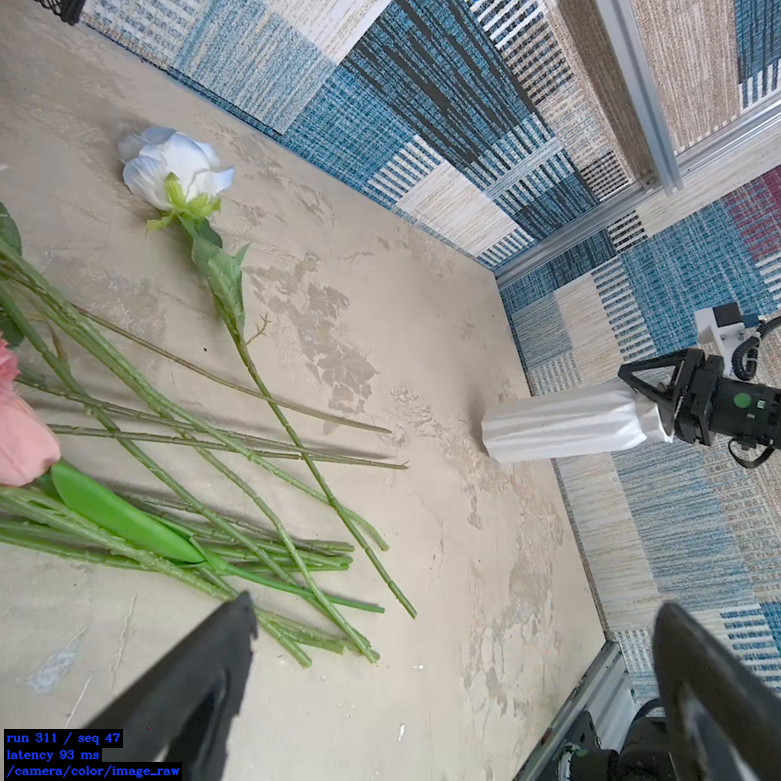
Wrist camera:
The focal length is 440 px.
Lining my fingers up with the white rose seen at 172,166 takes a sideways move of twenty-one centimetres left.
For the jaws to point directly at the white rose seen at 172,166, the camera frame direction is up.
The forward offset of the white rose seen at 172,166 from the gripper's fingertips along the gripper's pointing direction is thirty-two centimetres.
